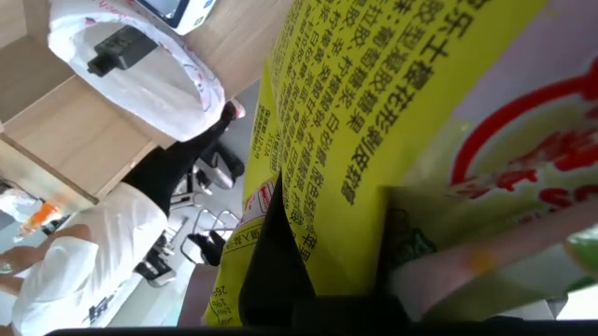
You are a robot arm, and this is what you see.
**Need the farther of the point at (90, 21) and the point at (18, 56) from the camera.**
The point at (18, 56) is further away.

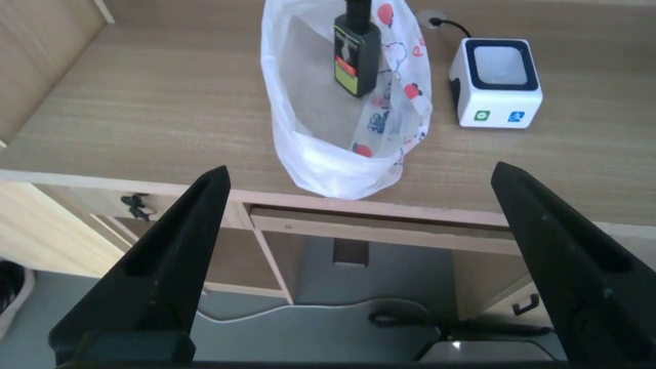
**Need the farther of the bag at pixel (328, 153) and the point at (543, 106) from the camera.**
The point at (543, 106) is further away.

